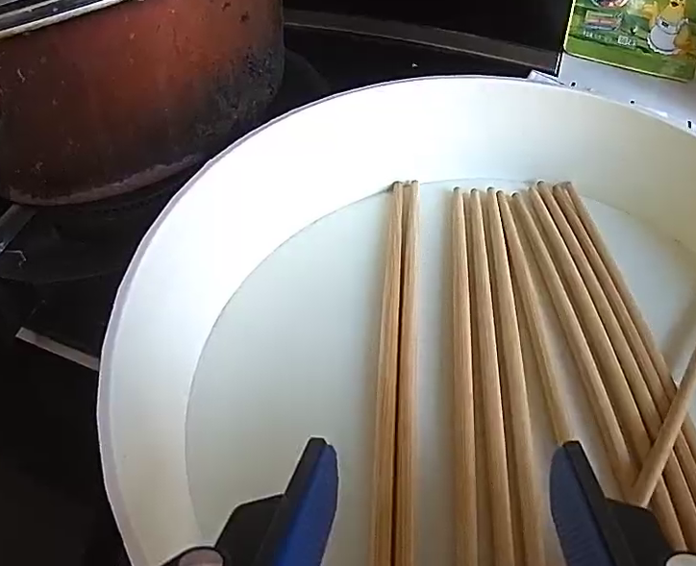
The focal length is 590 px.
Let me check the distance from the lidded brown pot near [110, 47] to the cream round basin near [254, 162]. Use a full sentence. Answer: A string stretched from the lidded brown pot near [110, 47] to the cream round basin near [254, 162] would measure 3.0 inches.
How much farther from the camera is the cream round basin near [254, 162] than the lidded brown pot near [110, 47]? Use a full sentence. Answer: Seen from the camera, the cream round basin near [254, 162] lies further off than the lidded brown pot near [110, 47] by about 1.8 inches.
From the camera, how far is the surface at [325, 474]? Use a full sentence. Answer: Looking through the camera, the surface at [325, 474] is about 4.4 inches away.
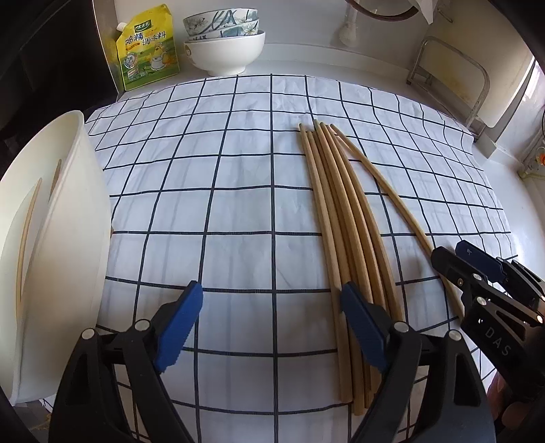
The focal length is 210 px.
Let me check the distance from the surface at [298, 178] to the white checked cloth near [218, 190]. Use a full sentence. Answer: A string stretched from the surface at [298, 178] to the white checked cloth near [218, 190] would measure 2.5 inches.
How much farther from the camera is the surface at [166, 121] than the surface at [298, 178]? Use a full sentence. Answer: Seen from the camera, the surface at [166, 121] lies further off than the surface at [298, 178] by about 1.6 inches.
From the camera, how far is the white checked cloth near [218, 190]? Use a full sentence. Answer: Looking through the camera, the white checked cloth near [218, 190] is about 6.2 inches away.
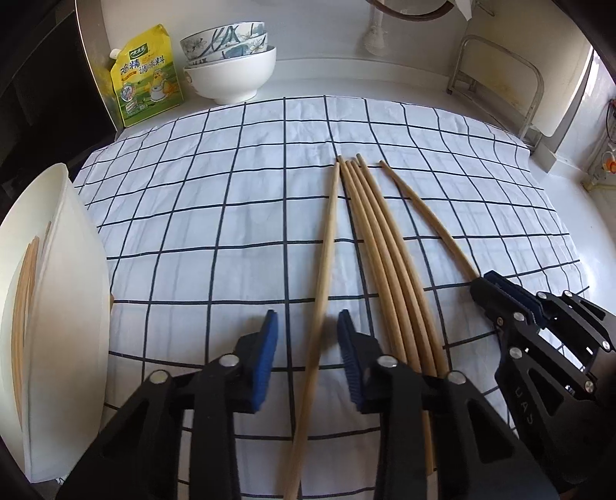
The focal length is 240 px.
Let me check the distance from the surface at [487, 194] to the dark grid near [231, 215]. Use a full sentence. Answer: A string stretched from the surface at [487, 194] to the dark grid near [231, 215] would measure 9.6 inches.
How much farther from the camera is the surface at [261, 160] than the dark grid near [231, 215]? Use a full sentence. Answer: Seen from the camera, the surface at [261, 160] lies further off than the dark grid near [231, 215] by about 1.2 inches.
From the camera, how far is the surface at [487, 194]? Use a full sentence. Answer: Looking through the camera, the surface at [487, 194] is about 7.2 inches away.
